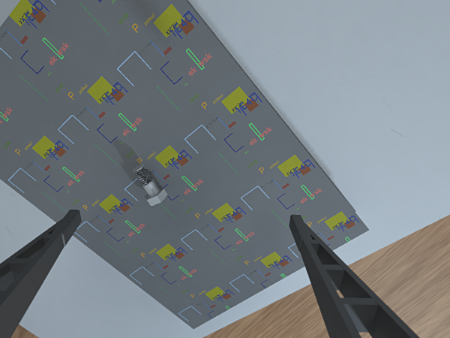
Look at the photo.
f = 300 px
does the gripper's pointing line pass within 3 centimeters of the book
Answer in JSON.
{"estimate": false}
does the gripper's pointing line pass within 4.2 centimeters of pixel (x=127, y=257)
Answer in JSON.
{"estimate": false}
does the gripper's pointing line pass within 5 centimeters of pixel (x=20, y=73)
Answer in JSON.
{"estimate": false}
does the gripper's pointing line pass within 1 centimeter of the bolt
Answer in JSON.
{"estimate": false}
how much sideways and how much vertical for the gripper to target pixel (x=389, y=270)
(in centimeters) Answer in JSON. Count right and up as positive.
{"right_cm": 16.3, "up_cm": -10.3}
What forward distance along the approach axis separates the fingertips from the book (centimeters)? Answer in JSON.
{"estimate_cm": 5.0}
